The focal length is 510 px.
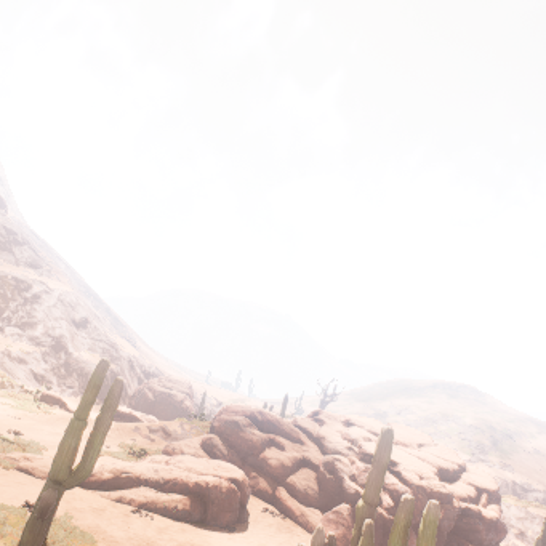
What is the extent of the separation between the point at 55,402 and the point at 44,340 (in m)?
18.9

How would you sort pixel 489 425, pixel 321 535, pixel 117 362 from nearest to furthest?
pixel 321 535 < pixel 117 362 < pixel 489 425

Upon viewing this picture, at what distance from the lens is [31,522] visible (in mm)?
8366

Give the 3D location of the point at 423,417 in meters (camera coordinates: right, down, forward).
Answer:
(20.50, 20.40, 73.83)

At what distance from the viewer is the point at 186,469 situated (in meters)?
15.9

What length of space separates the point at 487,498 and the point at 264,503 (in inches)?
360

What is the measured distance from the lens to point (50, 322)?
4490 cm

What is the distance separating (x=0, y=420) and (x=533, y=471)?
6207cm

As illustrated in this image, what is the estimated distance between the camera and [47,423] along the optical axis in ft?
71.7

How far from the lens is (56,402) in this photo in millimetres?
26145

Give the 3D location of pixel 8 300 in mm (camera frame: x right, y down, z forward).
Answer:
(-23852, 2540, 43490)

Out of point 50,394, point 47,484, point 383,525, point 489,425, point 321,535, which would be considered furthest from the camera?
point 489,425

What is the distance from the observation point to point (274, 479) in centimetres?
1923

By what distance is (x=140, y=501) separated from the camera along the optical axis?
1364 cm

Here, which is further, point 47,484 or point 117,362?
point 117,362

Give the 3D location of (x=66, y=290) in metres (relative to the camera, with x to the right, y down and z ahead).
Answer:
(-22.38, 2.02, 52.78)

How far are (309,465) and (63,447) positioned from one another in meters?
13.5

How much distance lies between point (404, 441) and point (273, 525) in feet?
30.1

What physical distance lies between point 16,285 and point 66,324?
5788 millimetres

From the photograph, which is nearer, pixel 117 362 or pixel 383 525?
pixel 383 525

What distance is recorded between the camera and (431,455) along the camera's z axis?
882 inches

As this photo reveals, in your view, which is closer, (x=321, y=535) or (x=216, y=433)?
(x=321, y=535)

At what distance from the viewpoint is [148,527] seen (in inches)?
480
